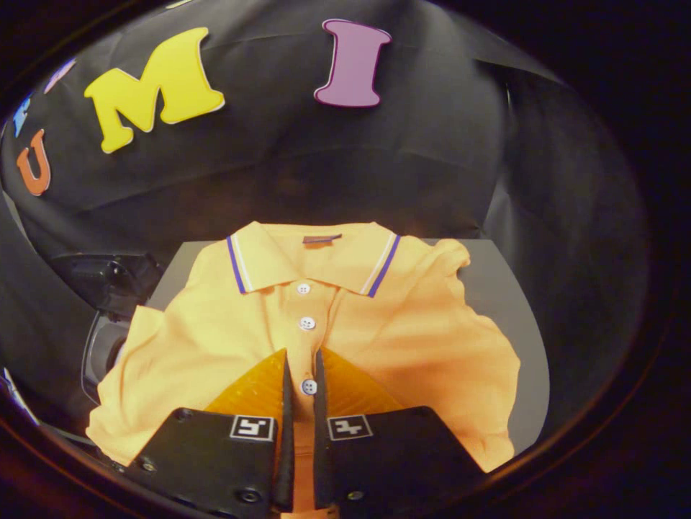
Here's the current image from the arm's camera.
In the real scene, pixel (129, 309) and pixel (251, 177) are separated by 44.2 centimeters, point to point.
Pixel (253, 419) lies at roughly 5.9 centimeters from the camera.
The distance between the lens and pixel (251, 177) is 48.7 centimeters.
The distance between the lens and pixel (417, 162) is 47.6 centimeters.
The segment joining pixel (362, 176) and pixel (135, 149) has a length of 59.0 centimeters.
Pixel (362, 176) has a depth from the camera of 53.7 centimeters.
